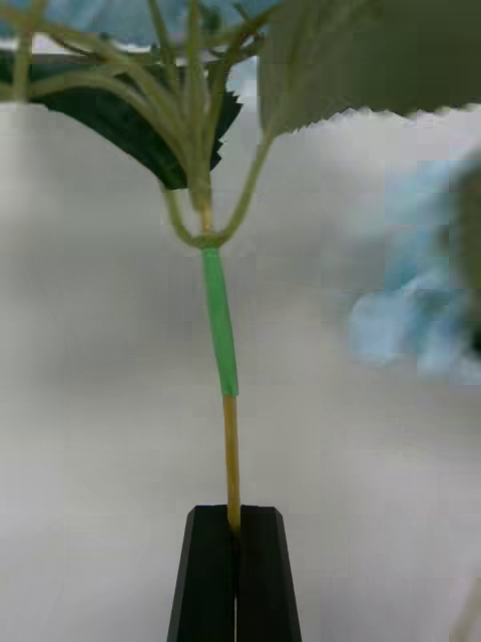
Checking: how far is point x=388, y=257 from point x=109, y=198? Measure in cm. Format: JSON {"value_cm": 13.2}
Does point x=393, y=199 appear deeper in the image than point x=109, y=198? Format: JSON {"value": true}
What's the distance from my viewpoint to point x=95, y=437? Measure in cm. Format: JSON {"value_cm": 15.9}
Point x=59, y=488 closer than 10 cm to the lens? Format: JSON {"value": false}
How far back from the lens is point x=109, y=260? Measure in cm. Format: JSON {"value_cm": 16.4}
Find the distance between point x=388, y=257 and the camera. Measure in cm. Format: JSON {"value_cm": 19.2}
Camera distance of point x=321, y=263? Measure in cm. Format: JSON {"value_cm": 18.5}
